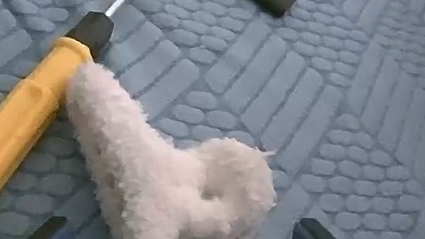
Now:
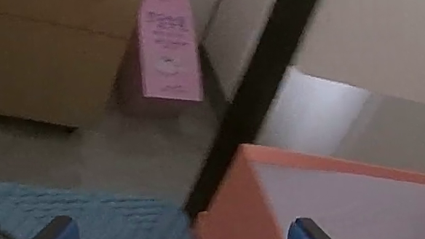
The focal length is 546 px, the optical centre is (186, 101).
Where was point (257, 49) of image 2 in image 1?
out of view
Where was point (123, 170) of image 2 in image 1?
out of view
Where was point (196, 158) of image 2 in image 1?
out of view
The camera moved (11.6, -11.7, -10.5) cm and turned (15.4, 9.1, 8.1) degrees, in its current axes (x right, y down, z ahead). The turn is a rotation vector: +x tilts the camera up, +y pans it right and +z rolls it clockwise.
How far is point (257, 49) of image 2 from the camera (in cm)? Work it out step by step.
Match in image 1: out of view, so can't triangulate
Depth ≈ 48.0 cm
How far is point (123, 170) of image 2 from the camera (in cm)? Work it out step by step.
Match in image 1: out of view, so can't triangulate
Depth ≈ 119.8 cm
